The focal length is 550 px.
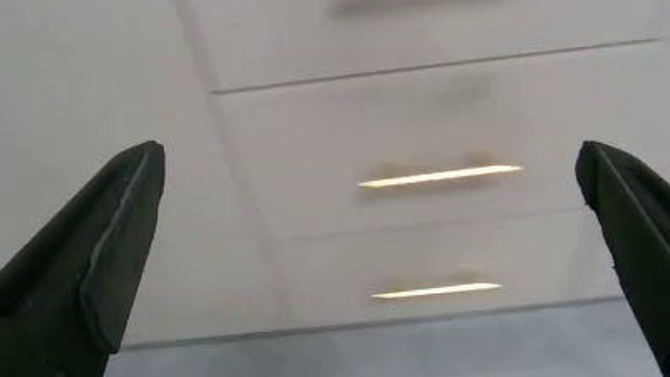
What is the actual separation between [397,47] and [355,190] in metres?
0.180

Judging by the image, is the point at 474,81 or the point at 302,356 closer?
the point at 474,81

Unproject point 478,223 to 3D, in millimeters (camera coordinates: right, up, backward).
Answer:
(166, -40, -635)

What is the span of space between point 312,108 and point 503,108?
0.582 ft

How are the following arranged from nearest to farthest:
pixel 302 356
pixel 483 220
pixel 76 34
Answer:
pixel 76 34
pixel 483 220
pixel 302 356

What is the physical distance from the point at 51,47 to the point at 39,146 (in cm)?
11.8

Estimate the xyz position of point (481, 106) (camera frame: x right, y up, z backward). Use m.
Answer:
(0.135, 0.076, -0.504)

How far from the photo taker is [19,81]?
462 mm

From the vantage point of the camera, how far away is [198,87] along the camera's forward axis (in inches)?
18.91

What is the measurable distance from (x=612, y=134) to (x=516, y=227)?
156 mm

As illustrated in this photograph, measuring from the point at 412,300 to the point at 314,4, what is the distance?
46.5 centimetres

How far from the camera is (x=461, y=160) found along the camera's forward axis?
55.5 cm

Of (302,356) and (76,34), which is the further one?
(302,356)

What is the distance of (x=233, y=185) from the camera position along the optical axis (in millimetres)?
572

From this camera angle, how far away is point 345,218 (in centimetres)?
61.9

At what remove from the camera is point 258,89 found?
48.3 cm

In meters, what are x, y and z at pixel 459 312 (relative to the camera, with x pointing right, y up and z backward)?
(0.180, -0.178, -0.799)

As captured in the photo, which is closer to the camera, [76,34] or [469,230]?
[76,34]

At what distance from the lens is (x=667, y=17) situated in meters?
0.444

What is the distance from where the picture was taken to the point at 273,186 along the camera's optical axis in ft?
1.889

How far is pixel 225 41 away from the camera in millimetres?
443

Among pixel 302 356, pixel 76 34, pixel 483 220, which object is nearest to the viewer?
pixel 76 34

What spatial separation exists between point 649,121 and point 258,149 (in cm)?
38.1
